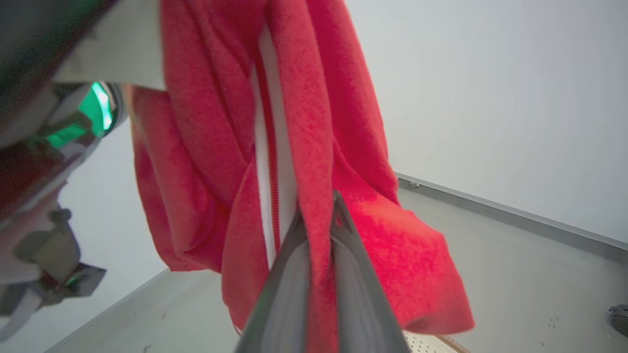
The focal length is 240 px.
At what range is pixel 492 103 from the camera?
576mm

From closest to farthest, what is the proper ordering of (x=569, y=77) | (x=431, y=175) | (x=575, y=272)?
(x=569, y=77) → (x=575, y=272) → (x=431, y=175)

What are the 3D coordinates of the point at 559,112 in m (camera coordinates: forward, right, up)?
(0.497, 0.533, 0.137)

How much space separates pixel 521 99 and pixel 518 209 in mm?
306

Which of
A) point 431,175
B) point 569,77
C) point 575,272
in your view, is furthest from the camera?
point 431,175

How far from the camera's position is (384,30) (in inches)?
26.26

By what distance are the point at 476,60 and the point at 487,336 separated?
2.012 feet

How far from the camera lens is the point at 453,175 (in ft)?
2.42

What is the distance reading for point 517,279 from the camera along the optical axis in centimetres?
56.7

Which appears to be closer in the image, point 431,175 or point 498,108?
point 498,108

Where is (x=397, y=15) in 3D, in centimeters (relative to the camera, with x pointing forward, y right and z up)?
(62.5, 22.3, 42.3)

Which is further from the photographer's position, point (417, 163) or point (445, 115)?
point (417, 163)

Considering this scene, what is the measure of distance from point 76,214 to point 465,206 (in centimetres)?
105.5

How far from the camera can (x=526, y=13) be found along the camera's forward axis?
0.46 meters

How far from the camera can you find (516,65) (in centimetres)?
51.1

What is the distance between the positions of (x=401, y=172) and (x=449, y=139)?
21.1 centimetres

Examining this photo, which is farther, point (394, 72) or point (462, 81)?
point (394, 72)

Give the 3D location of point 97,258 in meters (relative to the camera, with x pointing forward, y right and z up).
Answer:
(0.548, -0.509, -0.196)

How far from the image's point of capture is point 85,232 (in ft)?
1.70

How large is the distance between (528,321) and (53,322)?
3.435ft

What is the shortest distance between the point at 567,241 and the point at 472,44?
582 millimetres

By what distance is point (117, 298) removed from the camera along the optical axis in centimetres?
60.3

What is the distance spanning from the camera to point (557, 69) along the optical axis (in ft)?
1.53
